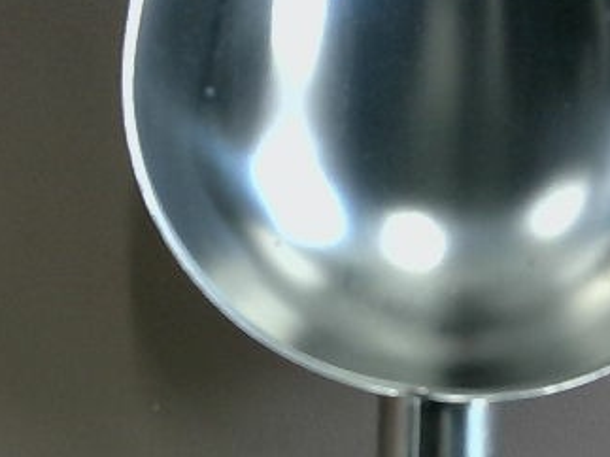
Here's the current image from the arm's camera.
Measure how far point (267, 412) and point (321, 331) are from each other. Use mm.
46 millimeters.

Out of point (203, 435) and point (321, 331), which is closer in?
Point (321, 331).

Guess how far point (505, 431) is from the lens. Use mm.
174 millimeters.

point (108, 446) further from lens than point (473, 310)
True or false?
True.

Is point (267, 412) farther from the camera than point (176, 104)? True or false?
True.

Measure point (473, 310) to point (176, 104), straight line. Use mm.
59 millimeters.

